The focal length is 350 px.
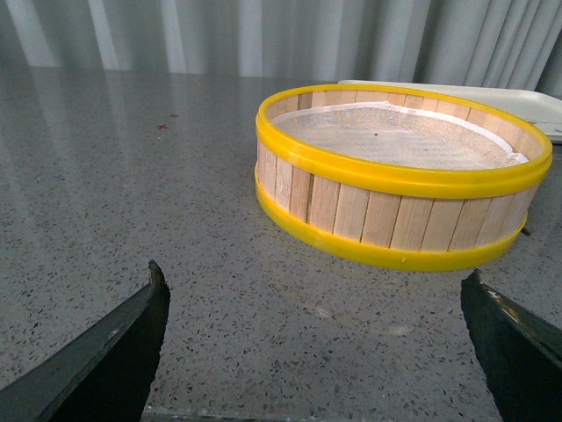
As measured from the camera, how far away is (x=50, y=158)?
340 mm

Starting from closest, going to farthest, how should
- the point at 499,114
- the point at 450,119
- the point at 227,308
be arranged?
the point at 227,308 < the point at 499,114 < the point at 450,119

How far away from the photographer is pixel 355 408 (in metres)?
0.142

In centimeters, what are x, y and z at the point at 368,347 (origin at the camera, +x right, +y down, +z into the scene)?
(4.2, 6.3, 16.8)

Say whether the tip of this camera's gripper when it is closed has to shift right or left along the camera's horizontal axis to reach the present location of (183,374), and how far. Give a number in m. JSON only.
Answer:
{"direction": "left", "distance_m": 0.051}

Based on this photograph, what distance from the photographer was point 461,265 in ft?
0.716

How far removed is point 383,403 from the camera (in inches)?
5.68

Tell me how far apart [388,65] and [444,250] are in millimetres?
609

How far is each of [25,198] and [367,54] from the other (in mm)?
673

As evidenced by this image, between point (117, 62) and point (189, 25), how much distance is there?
0.557 ft

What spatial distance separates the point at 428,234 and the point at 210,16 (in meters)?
0.667

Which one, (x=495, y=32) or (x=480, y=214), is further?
(x=495, y=32)

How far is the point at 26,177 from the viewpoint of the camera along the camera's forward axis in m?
0.306

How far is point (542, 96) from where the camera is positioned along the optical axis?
654 millimetres

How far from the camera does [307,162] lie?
208 mm

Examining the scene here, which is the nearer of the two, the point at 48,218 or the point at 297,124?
the point at 48,218

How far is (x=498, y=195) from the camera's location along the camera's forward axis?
197 millimetres

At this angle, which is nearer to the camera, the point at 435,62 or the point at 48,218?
the point at 48,218

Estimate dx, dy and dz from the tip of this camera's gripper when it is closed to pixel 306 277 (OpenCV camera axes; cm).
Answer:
(0.7, 1.5, 10.8)

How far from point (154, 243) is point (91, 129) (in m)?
0.262

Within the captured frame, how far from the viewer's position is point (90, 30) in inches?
27.46

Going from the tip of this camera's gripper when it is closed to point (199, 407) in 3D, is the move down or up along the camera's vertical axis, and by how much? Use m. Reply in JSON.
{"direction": "down", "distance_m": 0.056}

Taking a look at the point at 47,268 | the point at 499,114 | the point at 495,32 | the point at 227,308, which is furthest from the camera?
the point at 495,32

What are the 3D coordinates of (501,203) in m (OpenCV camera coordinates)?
(0.128, -0.008, 0.202)

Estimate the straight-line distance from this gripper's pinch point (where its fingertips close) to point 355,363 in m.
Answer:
0.079

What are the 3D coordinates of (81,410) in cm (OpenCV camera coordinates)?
(-3.6, 3.5, 6.3)
